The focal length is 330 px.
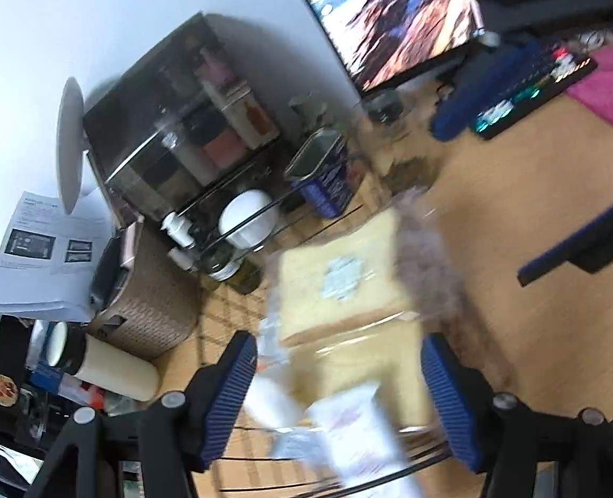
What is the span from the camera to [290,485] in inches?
10.71

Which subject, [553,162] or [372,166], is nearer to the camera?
[553,162]

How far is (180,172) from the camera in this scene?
16.46 inches

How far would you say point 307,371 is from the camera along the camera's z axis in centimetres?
23.4

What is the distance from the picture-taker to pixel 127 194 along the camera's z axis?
0.412 meters

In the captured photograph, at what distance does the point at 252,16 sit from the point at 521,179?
457 mm

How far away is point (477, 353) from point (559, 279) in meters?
0.112

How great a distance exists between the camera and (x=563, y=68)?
1.108 ft

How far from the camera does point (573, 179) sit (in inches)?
11.07

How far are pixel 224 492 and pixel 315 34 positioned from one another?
665 mm

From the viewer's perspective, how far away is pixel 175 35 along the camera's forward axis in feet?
1.166

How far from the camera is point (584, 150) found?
0.946 ft

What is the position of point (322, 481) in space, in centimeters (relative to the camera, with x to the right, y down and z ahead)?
(1.0, 22.8, 26.0)

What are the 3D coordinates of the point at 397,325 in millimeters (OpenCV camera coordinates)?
(63, 54, 216)

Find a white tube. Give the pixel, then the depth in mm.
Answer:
(383, 456), 174 mm

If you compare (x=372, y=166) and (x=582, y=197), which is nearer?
(x=582, y=197)

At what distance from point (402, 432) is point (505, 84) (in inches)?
7.95

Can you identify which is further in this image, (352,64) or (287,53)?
(287,53)
